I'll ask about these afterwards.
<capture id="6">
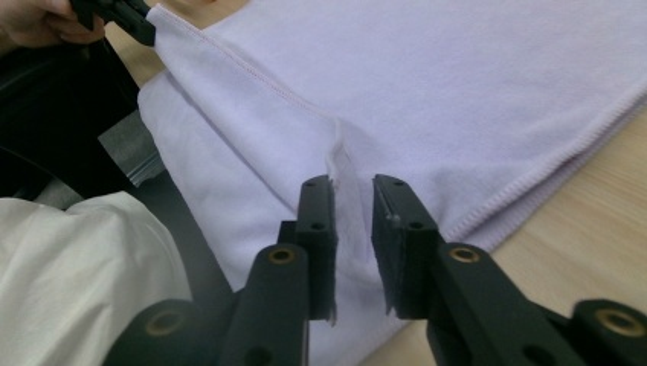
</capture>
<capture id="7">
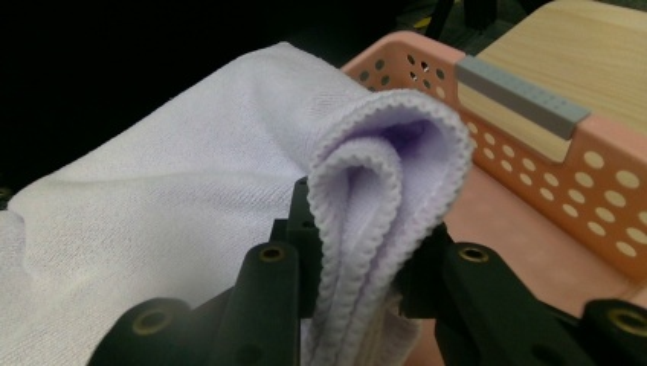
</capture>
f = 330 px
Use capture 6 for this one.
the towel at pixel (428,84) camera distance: 21.8 cm
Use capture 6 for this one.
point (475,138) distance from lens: 18.4 cm
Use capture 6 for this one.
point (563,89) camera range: 18.5 cm
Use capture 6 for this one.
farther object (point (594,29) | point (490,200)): Point (594,29)
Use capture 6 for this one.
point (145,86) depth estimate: 34.9 cm
